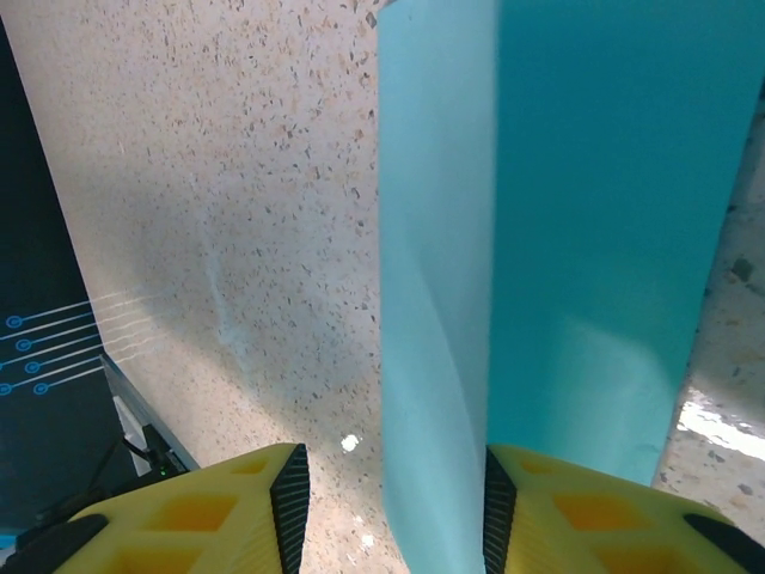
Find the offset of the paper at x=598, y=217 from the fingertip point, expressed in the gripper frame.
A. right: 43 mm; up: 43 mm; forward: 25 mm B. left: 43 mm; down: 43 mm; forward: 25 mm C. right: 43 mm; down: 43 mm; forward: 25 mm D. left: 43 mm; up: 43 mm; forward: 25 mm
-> A. right: 43 mm; up: 43 mm; forward: 25 mm
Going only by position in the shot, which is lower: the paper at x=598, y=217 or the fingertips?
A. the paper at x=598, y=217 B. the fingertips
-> B. the fingertips
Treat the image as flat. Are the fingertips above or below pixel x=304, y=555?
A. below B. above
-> B. above
